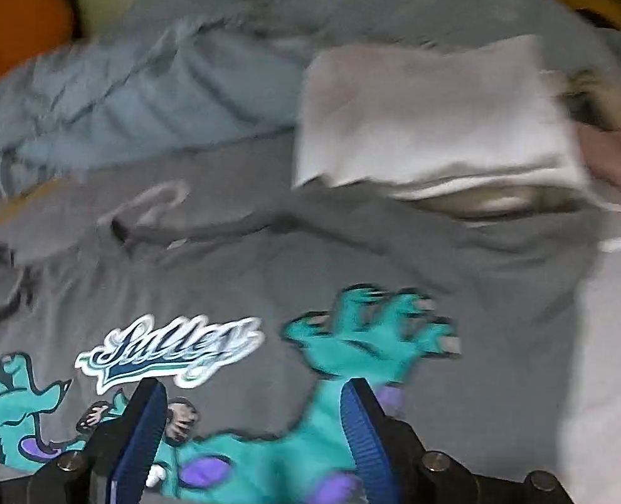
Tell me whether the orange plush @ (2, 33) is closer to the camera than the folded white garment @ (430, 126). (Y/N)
N

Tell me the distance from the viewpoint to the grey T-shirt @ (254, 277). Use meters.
0.29 meters

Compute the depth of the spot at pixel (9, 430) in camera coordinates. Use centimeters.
20 centimeters

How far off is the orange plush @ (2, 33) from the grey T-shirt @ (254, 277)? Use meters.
1.00 meters

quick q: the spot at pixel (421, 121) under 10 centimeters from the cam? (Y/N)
N

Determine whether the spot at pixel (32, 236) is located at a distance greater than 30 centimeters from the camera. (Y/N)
Y

